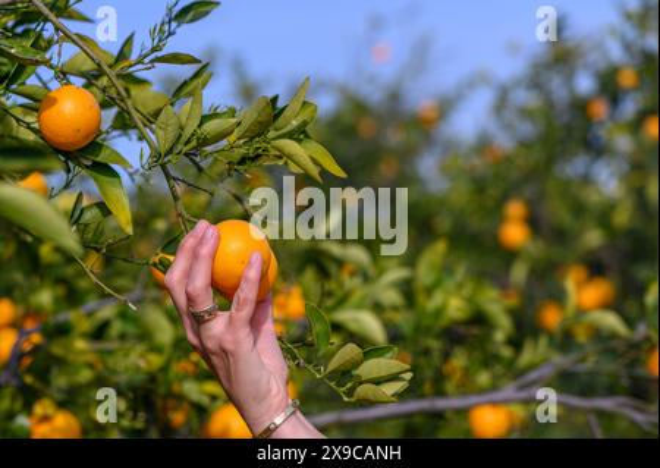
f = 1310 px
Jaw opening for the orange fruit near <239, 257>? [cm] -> 6.5 cm.
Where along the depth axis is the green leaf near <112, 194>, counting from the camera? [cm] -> 115.7 cm.
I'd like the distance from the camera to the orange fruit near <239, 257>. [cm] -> 110.4 cm.
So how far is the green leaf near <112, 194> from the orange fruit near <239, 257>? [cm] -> 13.9 cm.
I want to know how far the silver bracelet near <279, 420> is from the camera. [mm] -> 1102 mm.
